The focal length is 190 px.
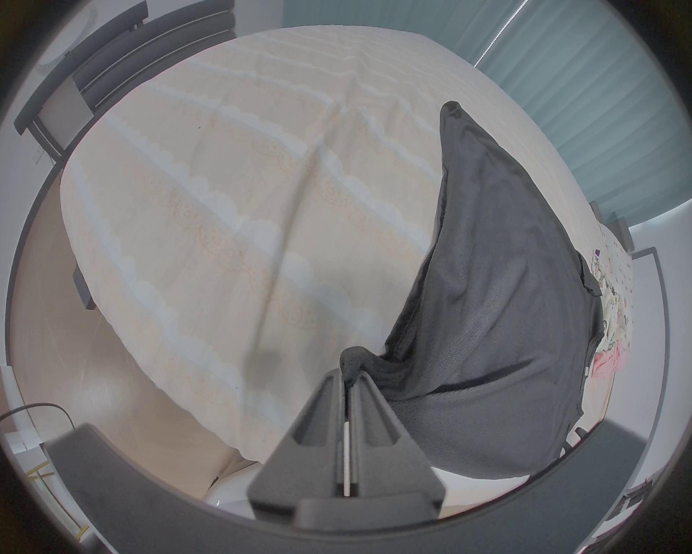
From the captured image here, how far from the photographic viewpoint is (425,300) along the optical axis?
0.368 feet

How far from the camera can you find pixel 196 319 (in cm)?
9.2

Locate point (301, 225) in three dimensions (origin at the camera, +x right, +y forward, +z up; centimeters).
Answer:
(-2.8, 11.5, 3.3)

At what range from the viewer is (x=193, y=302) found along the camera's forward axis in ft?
0.305

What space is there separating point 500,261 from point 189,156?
0.284 m

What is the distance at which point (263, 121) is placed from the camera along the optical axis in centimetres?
12.6

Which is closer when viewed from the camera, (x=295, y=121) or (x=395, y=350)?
(x=395, y=350)

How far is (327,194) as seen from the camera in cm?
12.3

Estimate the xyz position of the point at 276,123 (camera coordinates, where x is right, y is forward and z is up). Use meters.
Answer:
(-0.060, 0.128, 0.133)

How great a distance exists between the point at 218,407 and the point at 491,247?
0.246m

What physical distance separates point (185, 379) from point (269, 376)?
0.058m

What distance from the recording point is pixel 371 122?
0.495 ft

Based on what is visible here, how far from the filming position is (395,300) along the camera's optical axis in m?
0.122

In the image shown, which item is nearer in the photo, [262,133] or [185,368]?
[185,368]

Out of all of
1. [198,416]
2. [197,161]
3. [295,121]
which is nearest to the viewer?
[198,416]

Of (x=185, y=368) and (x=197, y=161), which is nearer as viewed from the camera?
(x=185, y=368)

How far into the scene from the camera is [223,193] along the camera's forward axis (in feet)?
0.354

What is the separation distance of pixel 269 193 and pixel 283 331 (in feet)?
0.293

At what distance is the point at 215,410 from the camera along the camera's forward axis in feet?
0.281

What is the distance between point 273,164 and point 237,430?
182mm

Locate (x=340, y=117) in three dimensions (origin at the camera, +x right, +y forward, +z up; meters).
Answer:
(-0.005, 0.143, 0.149)

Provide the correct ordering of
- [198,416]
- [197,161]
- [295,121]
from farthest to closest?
[295,121], [197,161], [198,416]

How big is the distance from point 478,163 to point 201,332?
0.931ft
